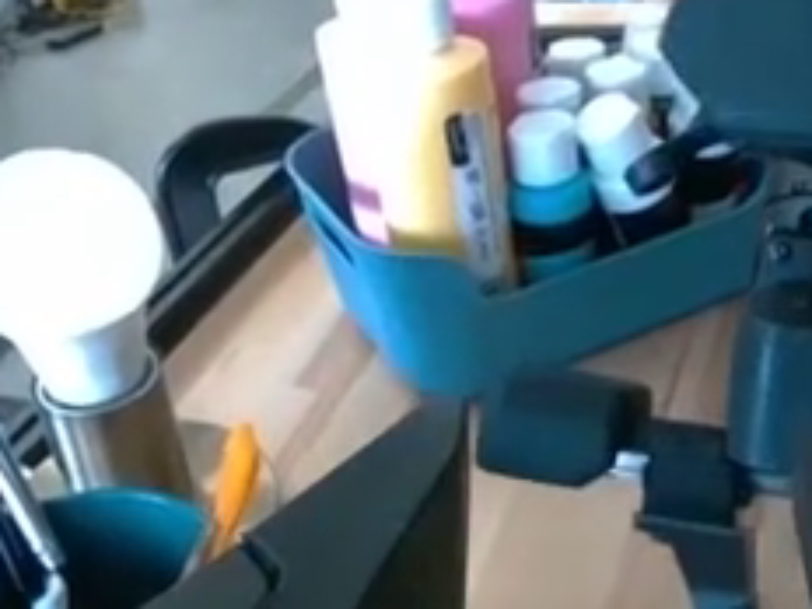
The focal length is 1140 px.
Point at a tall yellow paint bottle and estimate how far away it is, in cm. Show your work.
Location: (442, 183)
Endpoints: (390, 136), (502, 126)
Size in the image = sqrt((502 - 390)^2 + (136 - 126)^2) = 112 px
Real size ≈ 4.1 cm
Distance from the camera = focal length * real size / size in the image = 1140 * 4.1 / 112 = 41.7 cm
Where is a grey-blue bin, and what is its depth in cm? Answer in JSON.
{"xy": [449, 334], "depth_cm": 43.4}
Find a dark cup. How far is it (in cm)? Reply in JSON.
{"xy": [131, 530], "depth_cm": 26.9}
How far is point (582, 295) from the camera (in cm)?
45.1
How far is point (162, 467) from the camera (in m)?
0.37
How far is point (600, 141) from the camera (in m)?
0.45
